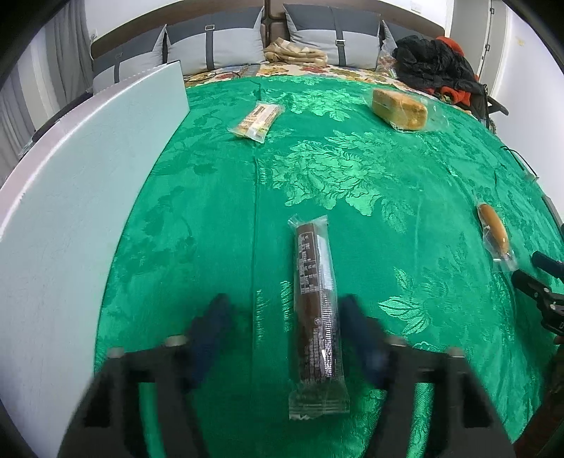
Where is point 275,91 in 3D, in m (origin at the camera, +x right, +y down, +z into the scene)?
(-0.016, -0.279, 0.333)

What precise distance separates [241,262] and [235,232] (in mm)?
26

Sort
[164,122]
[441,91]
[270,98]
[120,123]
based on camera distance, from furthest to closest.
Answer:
[441,91], [270,98], [164,122], [120,123]

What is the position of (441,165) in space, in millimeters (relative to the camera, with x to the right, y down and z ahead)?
(202, -99, 215)

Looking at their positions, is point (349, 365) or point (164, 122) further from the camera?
point (164, 122)

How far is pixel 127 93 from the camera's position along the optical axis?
12.9 centimetres

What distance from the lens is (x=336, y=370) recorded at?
0.093 m

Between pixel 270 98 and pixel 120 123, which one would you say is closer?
pixel 120 123

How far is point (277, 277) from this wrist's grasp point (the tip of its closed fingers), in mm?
14

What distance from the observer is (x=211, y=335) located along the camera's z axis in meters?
0.083

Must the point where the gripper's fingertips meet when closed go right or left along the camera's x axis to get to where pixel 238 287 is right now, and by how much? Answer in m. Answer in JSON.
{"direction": "left", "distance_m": 0.028}

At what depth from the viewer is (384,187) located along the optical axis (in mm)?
183

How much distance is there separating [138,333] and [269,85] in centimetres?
45.8

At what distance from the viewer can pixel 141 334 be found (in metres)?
0.109

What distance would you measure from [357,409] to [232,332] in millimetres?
84

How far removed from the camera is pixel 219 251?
145 mm

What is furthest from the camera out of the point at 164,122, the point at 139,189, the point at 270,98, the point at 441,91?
the point at 441,91

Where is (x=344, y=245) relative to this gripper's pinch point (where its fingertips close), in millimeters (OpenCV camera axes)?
(42, -33, 16)

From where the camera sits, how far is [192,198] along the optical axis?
0.174 metres

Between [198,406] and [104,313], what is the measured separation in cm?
9.7

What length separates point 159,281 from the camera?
131mm

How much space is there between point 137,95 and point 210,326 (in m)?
0.229

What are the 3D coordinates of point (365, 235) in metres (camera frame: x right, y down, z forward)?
(0.059, -0.005, 0.152)

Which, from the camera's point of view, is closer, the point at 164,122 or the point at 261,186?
the point at 261,186

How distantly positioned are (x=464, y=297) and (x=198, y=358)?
6.98 inches

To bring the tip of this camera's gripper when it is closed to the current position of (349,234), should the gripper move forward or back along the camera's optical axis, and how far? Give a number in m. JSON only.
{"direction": "forward", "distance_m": 0.022}

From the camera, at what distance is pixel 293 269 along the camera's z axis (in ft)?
0.451
